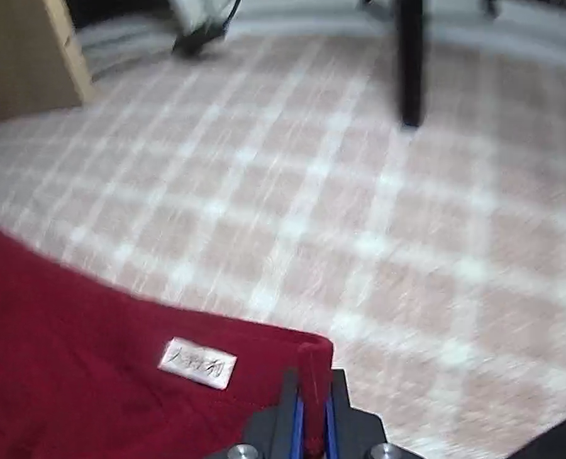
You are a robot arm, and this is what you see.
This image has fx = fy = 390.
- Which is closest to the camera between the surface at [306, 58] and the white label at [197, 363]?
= white label at [197, 363]
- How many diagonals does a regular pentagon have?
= A regular pentagon has five diagonals.
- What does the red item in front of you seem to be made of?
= Soft fabric
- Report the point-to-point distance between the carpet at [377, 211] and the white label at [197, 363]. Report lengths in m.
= 0.113
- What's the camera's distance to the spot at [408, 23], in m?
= 0.200
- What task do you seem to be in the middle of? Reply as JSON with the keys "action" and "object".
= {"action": "gripping or moving fabric by its edge", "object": "dark red cloth"}
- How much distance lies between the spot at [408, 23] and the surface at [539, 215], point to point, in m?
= 0.133
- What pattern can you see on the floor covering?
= It has a checked pattern of pale lines crossing over a pinkish-beige background.
